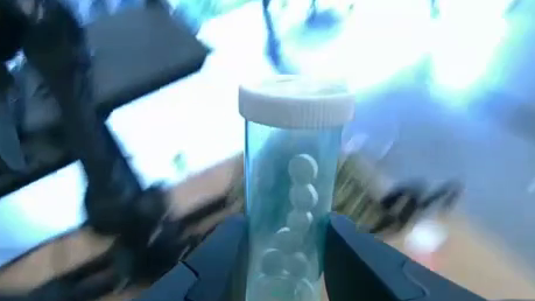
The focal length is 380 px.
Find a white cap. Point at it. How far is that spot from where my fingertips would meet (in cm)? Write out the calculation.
Where the fingertips would meet: at (288, 229), depth ≈ 10.9 cm
White cap: at (288, 100), depth ≈ 7.9 cm
Forward = object depth - fingertip depth = 7.9 - 10.9 = -3.0 cm
Right of the fingertips ≈ -0.3 cm
Down from the fingertips ≈ -3.2 cm
Total distance = √(forward² + right² + down²) = √((-3.0)² + (-0.3)² + (-3.2)²) = 4.4 cm
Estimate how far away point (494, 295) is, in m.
0.35
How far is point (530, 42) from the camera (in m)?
2.44
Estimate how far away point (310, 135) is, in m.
0.08
